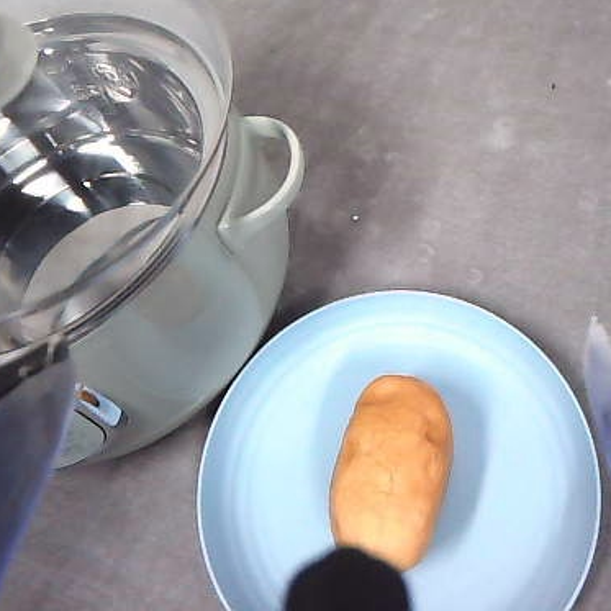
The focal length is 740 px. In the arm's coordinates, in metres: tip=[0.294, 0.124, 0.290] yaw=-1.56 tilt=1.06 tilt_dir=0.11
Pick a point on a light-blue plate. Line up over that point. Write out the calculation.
Light-blue plate: pixel (513, 544)
Where the gripper would land: below the picture
Gap right in the picture ≈ 0.041 m
Gap up in the picture ≈ 0.037 m
Picture right, in the arm's axes = (cos(yaw), sin(yaw)) = (cos(-1.56), sin(-1.56)) = (0.011, -1.000)
Picture up, in the arm's axes = (-sin(yaw), cos(yaw)) = (1.000, 0.011)
Move = gap right × picture right + gap up × picture up = 0.041 × (0.011, -1.000) + 0.037 × (1.000, 0.011) = (0.037, -0.041) m
Goal = tip + move = (0.294, 0.124) + (0.037, -0.041) = (0.331, 0.083) m
Length of the move = √(0.037² + (-0.041)²) = 0.055 m
Lined up before moving (within 0.02 m)? 0.055 ≥ 0.02, so no
